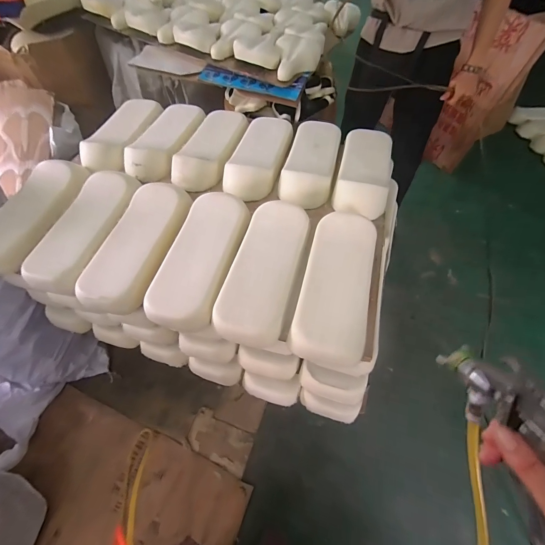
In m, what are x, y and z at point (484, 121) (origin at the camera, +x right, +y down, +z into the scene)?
(1.219, -0.870, 1.674)

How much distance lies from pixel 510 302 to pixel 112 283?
1582mm

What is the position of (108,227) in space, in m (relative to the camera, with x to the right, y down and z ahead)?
(-0.444, -0.121, 0.790)

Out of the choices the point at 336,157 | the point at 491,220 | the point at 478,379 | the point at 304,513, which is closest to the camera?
the point at 478,379

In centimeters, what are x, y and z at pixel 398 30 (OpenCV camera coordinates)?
(41.2, -79.0, 95.2)

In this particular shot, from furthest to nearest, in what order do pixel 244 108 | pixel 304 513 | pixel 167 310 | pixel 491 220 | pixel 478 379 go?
1. pixel 491 220
2. pixel 244 108
3. pixel 304 513
4. pixel 167 310
5. pixel 478 379

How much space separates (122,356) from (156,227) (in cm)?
76.4

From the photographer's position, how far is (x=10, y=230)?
797 mm

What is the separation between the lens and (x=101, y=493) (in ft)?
3.450

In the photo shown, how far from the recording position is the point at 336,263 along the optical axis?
693mm

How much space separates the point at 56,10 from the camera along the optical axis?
51.43 inches

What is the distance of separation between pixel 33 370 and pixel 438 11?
181.2cm

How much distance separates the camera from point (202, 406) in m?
1.181

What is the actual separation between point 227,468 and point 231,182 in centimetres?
103.1

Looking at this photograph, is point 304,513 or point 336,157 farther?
point 304,513

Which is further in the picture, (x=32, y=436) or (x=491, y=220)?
(x=491, y=220)

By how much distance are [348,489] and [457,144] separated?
1.934 meters

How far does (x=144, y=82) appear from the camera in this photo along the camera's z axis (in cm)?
137.2

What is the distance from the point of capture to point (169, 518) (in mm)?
1012

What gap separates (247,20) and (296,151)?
2.271ft

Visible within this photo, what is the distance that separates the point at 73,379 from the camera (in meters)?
1.203

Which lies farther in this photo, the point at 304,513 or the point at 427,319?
the point at 427,319

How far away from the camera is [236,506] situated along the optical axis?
39.99 inches
